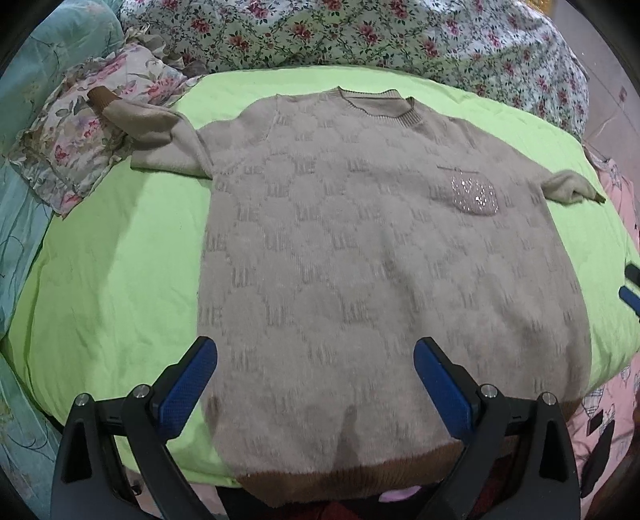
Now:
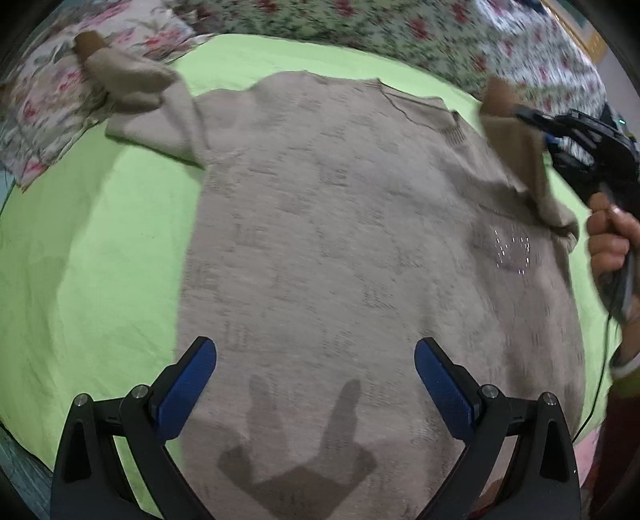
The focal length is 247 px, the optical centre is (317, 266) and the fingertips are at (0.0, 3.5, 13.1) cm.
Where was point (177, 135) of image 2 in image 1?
[189, 159]
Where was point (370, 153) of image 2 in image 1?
[335, 146]
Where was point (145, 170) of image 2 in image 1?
[169, 187]
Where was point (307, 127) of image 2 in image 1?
[284, 137]
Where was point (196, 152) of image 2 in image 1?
[204, 168]
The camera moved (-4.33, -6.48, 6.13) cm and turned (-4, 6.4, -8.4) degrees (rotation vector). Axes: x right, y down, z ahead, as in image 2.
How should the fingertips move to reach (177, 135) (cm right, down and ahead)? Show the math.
Match in image 1: (189, 159)
Lens distortion: too large to triangulate
Depth by eye: about 21.3 cm
Right of the camera: about -15.6 cm
Down from the camera: about -14.6 cm
Offset = (right, down, depth) - fingertips = (-15.6, -14.6, 21.3) - (0.0, 3.5, 13.1) = (-15.6, -18.1, 8.2) cm
Between the fingers? no
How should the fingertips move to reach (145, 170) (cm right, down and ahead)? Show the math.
Match in image 1: (169, 187)
Lens distortion: too large to triangulate
Depth by eye: about 21.4 cm
Right of the camera: about -19.4 cm
Down from the camera: about -10.9 cm
Offset = (right, down, depth) - fingertips = (-19.4, -10.9, 21.4) - (0.0, 3.5, 13.1) = (-19.4, -14.4, 8.3) cm
Between the fingers? no
